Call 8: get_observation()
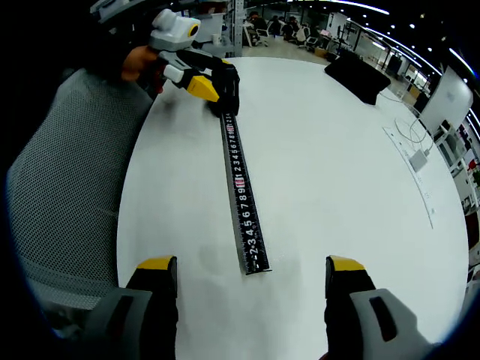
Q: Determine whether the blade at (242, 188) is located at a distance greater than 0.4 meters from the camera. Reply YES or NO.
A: NO
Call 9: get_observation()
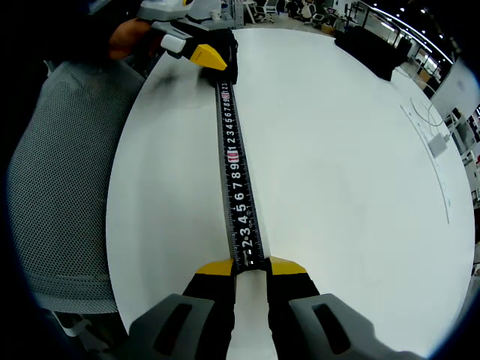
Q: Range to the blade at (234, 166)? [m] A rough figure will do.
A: 0.14 meters
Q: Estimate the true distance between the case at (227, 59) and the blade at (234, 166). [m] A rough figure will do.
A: 0.15 meters
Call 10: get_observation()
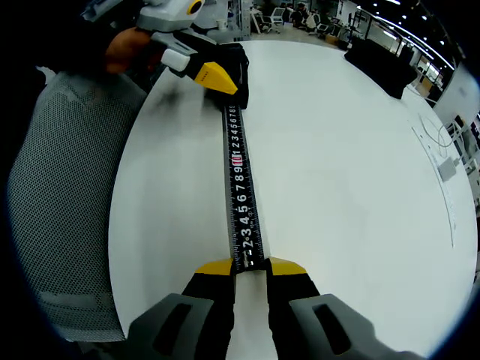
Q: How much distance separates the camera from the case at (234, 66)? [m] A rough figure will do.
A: 0.15 meters
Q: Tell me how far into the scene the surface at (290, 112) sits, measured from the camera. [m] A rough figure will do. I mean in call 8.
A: 0.27 meters
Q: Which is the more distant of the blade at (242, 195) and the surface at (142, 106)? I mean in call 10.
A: the surface at (142, 106)
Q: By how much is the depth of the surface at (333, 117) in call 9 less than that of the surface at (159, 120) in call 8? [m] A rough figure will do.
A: 0.08 meters
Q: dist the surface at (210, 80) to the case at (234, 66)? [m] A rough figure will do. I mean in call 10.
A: 0.04 meters
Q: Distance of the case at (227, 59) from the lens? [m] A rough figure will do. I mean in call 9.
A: 0.16 meters
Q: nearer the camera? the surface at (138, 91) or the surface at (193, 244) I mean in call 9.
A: the surface at (193, 244)
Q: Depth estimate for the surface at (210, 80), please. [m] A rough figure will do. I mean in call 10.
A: 0.14 meters
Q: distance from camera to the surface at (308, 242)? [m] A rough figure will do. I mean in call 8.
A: 0.16 meters
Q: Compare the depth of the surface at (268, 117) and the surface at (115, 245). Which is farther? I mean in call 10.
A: the surface at (268, 117)
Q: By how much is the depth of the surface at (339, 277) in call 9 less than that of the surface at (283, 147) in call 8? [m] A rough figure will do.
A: 0.12 meters
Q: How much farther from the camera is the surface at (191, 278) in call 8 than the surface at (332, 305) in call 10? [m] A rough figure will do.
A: 0.09 meters
